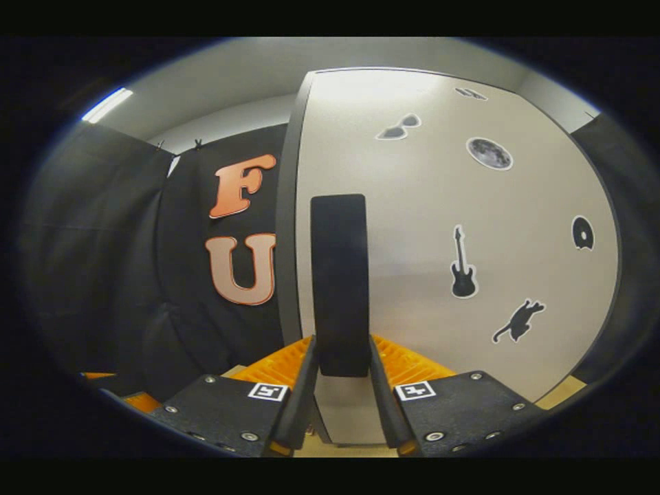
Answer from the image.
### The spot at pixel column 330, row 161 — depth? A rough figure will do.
0.19 metres.

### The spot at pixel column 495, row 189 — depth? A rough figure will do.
0.15 metres.

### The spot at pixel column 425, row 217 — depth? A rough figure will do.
0.16 metres.

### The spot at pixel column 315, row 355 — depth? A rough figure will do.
0.12 metres.

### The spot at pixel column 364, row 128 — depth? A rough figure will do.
0.19 metres.

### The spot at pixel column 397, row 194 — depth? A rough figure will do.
0.17 metres.

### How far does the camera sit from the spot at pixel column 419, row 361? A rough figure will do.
0.09 metres.

